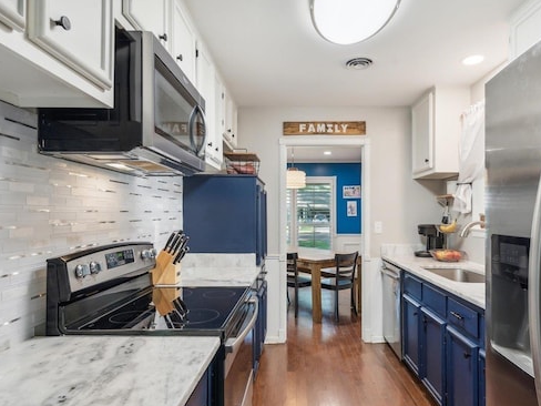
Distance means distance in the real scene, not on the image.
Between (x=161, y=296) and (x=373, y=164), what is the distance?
2.49 metres

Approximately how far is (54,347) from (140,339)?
242 mm

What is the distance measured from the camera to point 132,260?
65.1 inches

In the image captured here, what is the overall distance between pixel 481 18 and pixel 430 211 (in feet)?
6.34

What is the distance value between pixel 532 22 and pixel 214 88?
1923mm

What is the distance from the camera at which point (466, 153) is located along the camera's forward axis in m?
2.59

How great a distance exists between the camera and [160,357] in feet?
3.18

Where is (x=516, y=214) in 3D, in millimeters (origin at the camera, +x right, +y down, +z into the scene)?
(725, 34, 921)

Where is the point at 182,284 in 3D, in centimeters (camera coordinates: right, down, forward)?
(-53, 50, 207)

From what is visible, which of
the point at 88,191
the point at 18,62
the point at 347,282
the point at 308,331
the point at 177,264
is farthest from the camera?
the point at 347,282

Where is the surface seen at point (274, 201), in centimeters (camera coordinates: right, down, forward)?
(5, -2, 345)

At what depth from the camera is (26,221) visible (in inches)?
44.8

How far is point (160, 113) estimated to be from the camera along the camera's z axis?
1222 mm

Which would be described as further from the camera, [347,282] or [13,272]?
[347,282]

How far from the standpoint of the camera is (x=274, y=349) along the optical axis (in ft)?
10.4

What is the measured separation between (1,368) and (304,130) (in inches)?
117

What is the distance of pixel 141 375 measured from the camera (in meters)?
0.86

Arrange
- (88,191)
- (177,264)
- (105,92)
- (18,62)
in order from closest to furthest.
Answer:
(18,62) < (105,92) < (88,191) < (177,264)

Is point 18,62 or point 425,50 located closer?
point 18,62

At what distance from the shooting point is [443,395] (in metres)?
1.92

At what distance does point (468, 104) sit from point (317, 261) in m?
2.36

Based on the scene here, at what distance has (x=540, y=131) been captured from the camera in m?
0.84

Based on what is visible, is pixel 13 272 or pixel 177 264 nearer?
pixel 13 272
